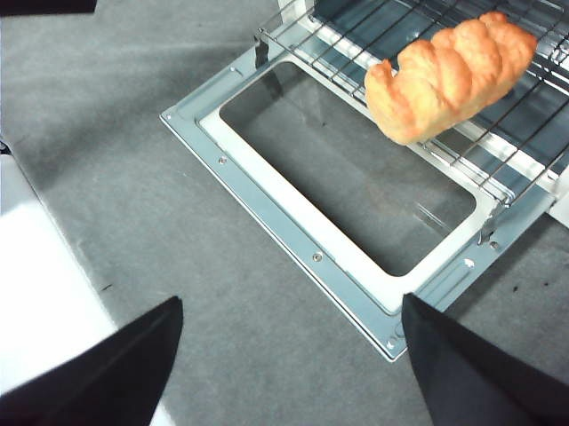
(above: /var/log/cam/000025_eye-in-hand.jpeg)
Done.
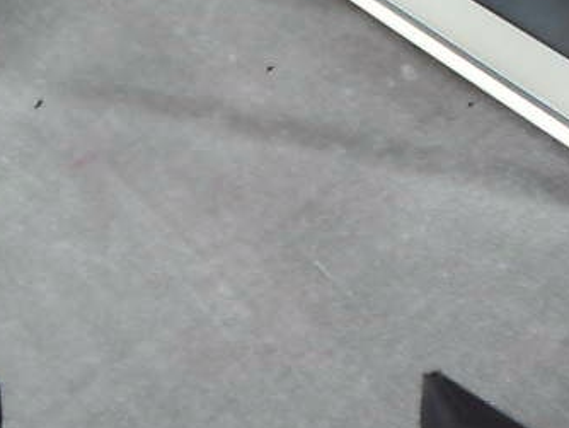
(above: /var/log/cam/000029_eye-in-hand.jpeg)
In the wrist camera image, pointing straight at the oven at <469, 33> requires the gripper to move up.
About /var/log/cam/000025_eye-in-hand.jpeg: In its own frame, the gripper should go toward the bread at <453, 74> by 10 cm to the right and 6 cm up.
